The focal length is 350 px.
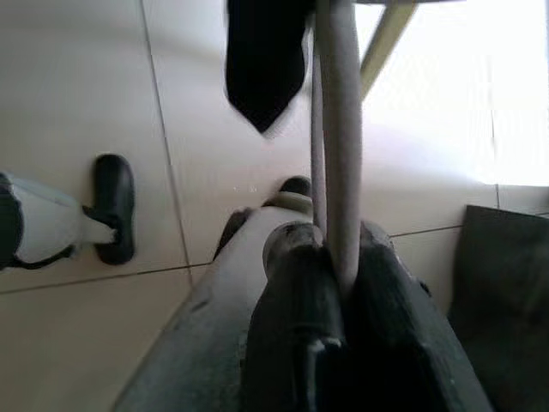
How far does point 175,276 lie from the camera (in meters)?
0.604

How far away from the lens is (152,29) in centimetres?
55.9

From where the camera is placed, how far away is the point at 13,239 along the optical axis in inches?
11.66

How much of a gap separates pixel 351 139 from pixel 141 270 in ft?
2.080

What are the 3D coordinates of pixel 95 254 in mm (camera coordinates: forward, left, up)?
(594, 306, -92)

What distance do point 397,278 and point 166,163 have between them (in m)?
0.576

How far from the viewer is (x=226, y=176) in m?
0.598

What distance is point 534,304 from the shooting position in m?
0.524

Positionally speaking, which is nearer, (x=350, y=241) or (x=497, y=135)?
(x=350, y=241)

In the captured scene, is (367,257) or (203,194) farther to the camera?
(203,194)

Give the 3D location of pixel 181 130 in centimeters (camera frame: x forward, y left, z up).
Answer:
(58.7, 15.7, 11.8)

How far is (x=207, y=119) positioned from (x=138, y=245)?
252 mm

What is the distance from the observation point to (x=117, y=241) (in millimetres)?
576

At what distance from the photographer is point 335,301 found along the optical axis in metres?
0.060

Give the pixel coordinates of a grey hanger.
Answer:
[335, 129]

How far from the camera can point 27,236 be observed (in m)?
0.310

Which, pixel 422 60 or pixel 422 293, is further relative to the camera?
pixel 422 60

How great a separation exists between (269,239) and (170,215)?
544mm
